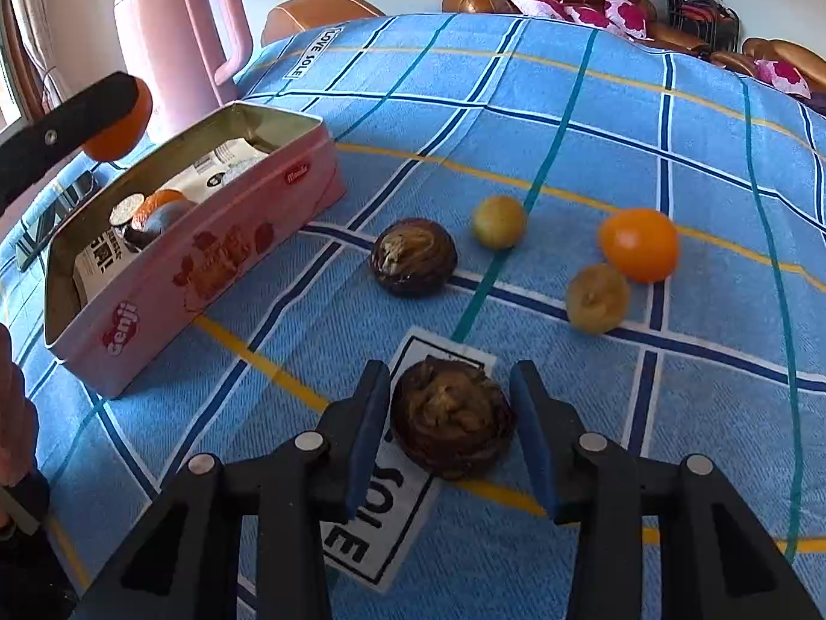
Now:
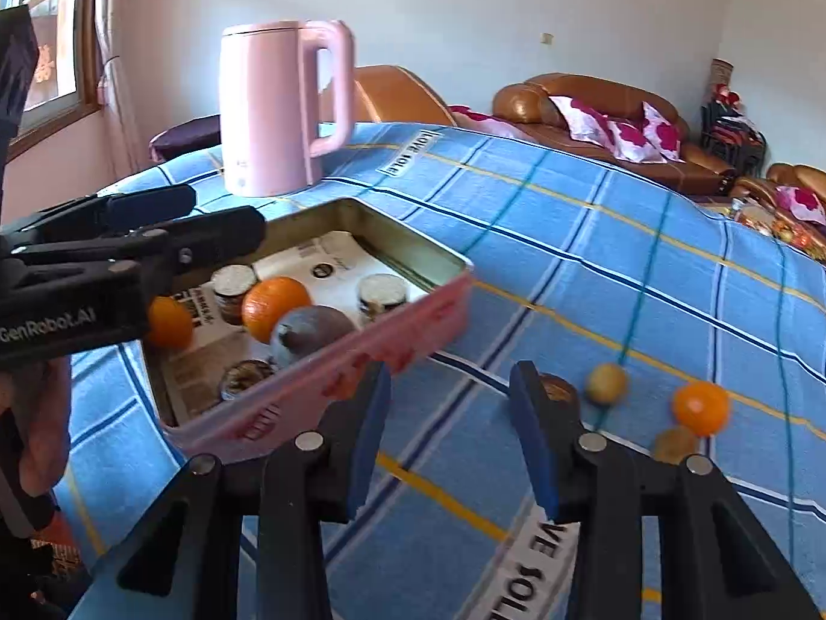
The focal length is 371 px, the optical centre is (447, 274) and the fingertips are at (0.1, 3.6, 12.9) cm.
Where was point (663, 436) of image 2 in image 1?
[578, 278]
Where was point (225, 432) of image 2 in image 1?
[91, 338]
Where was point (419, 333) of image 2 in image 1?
[269, 202]
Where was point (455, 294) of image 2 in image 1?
[305, 153]
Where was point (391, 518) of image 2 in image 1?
[231, 406]
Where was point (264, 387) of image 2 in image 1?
[111, 284]
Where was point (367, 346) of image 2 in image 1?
[208, 223]
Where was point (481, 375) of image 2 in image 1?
[348, 237]
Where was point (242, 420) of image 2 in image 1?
[102, 322]
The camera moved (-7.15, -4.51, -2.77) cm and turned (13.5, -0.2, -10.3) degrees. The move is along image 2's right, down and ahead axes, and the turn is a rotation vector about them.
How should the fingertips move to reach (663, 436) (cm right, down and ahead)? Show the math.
In image 1: (578, 278)
Lens distortion: too large to triangulate
Estimated depth ≈ 16.4 cm
Right of the camera ≈ 11.9 cm
Down from the camera ≈ 8.9 cm
Offset = (right, down, depth) - fingertips = (11.9, 8.9, 16.4) - (0.1, 3.6, 12.9) = (11.8, 5.3, 3.5) cm
Between the fingers? no
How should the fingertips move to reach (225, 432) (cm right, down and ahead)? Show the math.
In image 1: (91, 338)
Lens distortion: too large to triangulate
Estimated depth ≈ 13.1 cm
Right of the camera ≈ -9.8 cm
Down from the camera ≈ 6.9 cm
Offset = (right, down, depth) - fingertips = (-9.8, 6.9, 13.1) - (0.1, 3.6, 12.9) = (-9.9, 3.3, 0.2) cm
Between the fingers? no
